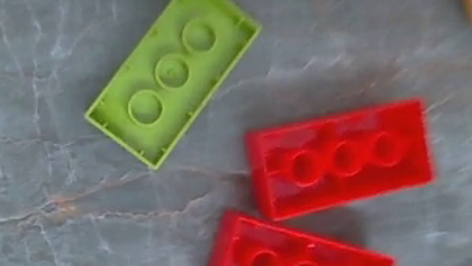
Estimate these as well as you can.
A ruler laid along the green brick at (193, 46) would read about 0.06 meters.
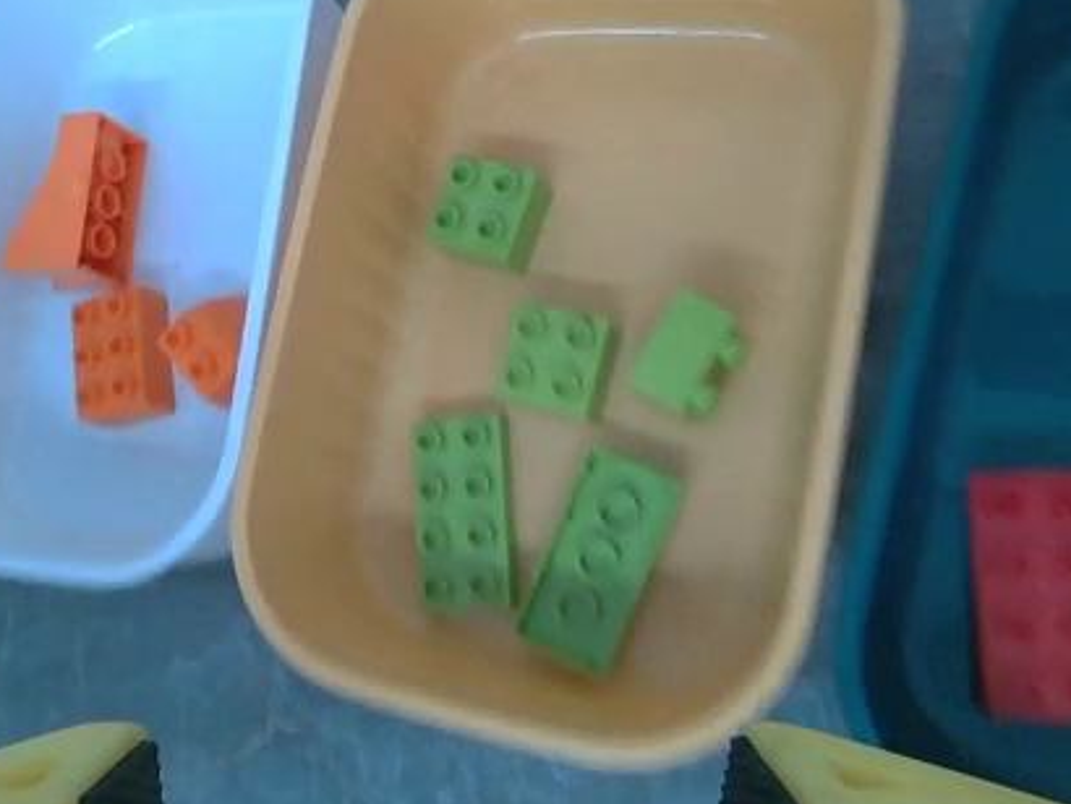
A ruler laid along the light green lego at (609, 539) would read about 0.06 meters.
